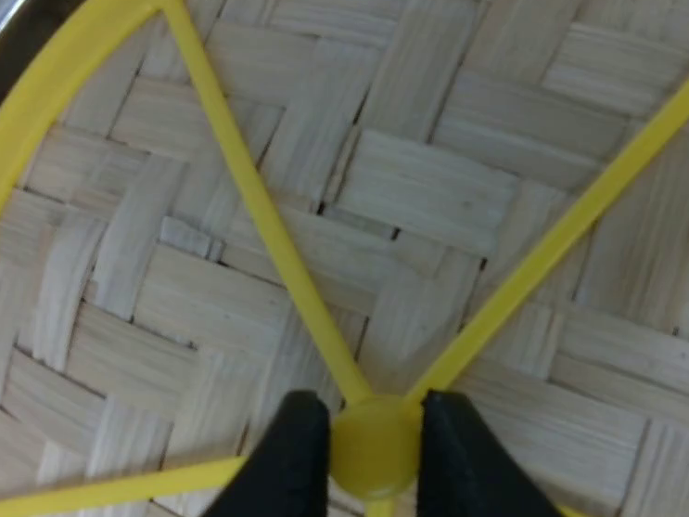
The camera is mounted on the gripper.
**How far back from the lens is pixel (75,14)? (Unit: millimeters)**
151

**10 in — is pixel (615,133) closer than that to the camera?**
yes

